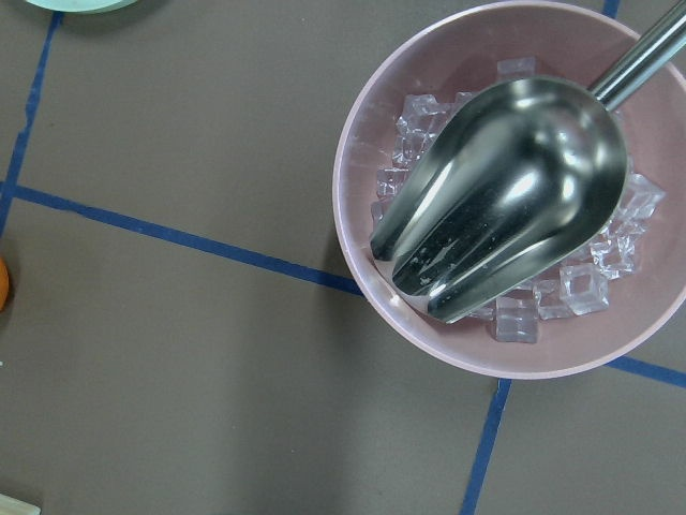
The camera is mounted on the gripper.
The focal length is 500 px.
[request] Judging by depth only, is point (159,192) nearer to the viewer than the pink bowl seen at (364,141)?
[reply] No.
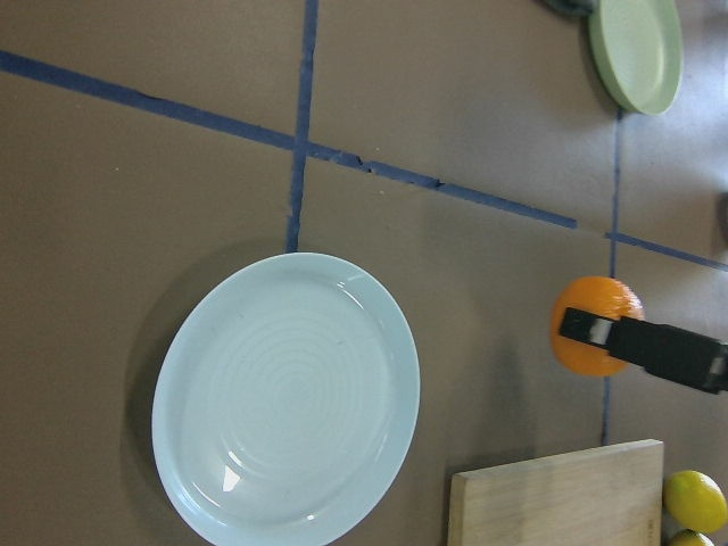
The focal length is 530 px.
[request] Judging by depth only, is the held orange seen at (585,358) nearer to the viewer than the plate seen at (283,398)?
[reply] No.
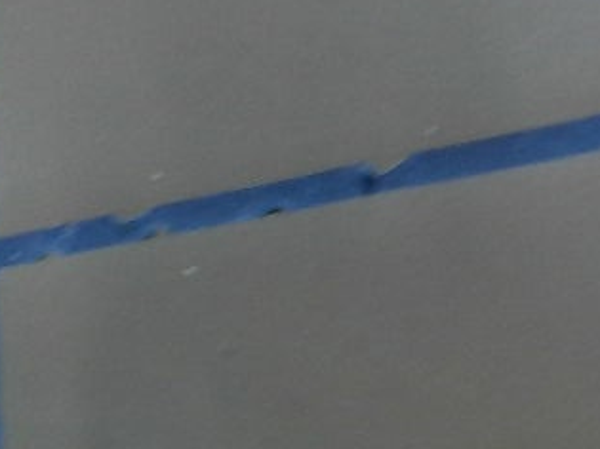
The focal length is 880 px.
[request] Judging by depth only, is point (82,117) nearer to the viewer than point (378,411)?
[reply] No.
